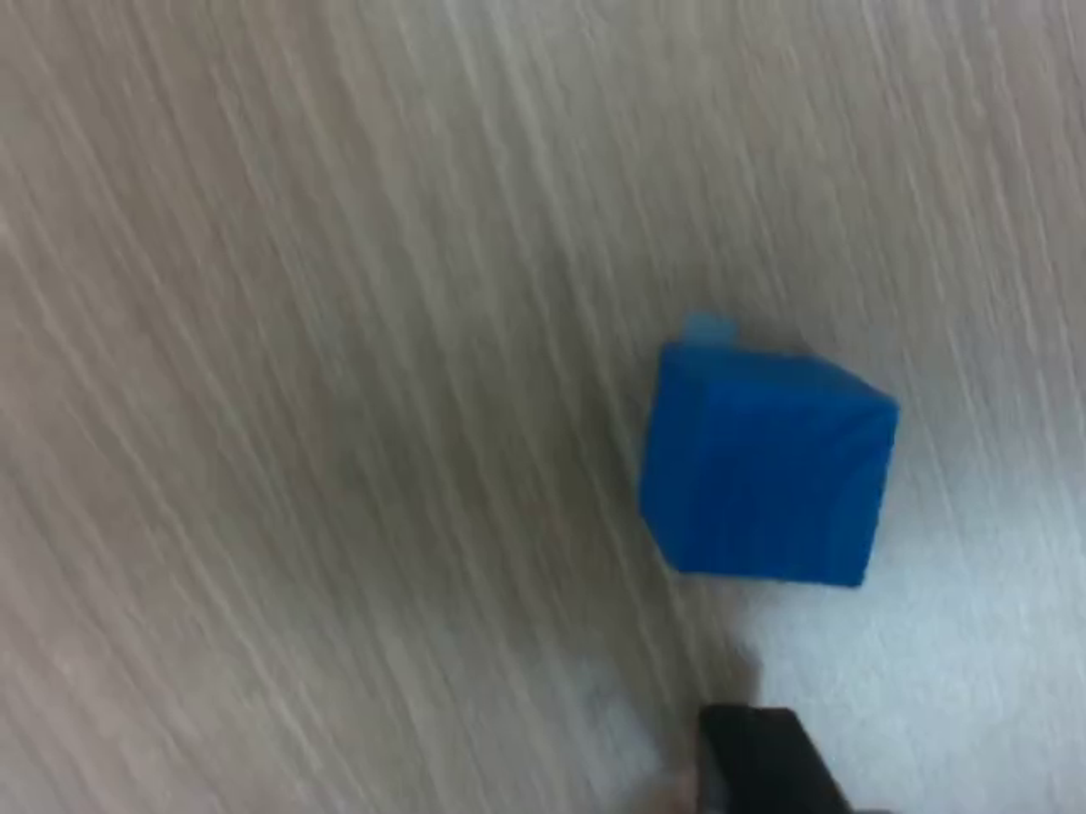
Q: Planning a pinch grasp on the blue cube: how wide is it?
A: 3.3 cm
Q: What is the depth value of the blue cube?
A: 12.7 cm
